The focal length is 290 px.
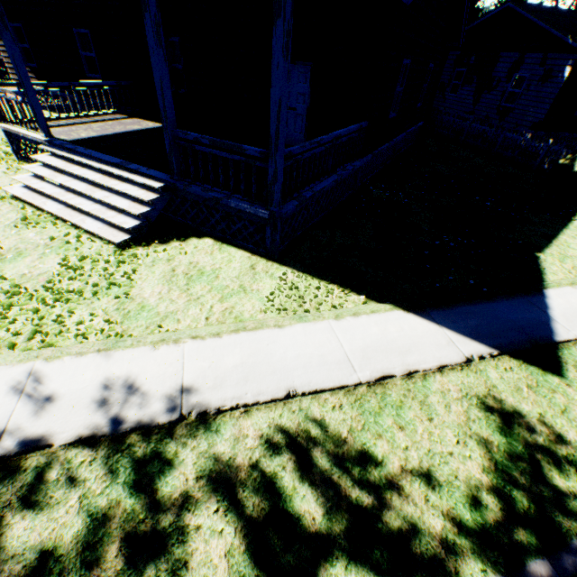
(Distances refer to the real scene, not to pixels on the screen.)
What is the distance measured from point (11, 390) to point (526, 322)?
297 inches

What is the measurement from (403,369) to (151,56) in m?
6.57

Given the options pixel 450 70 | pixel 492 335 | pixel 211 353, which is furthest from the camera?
pixel 450 70

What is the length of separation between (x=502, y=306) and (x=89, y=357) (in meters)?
6.72

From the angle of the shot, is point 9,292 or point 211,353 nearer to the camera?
point 211,353

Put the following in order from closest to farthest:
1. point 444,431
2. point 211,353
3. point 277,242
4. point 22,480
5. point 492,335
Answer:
point 22,480 < point 444,431 < point 211,353 < point 492,335 < point 277,242

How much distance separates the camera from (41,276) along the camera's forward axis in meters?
5.11

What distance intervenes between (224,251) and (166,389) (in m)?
3.34

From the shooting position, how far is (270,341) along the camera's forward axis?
4.23 meters

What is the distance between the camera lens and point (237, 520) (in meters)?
2.59

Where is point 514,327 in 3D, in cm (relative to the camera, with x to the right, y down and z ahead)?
(381, 66, 486)

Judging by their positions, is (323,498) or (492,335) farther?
(492,335)

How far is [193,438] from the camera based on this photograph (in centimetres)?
310

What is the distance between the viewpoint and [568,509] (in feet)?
9.34

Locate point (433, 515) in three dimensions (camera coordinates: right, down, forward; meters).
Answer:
(1.37, 2.14, 2.73)

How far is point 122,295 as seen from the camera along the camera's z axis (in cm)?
489

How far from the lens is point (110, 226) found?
6.29m

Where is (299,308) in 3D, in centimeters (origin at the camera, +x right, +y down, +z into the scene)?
(19, 35, 497)

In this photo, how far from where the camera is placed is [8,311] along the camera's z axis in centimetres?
438

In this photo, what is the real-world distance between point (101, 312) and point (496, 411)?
18.9 ft

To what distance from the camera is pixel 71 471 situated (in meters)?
2.78

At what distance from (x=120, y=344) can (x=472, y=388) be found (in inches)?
190
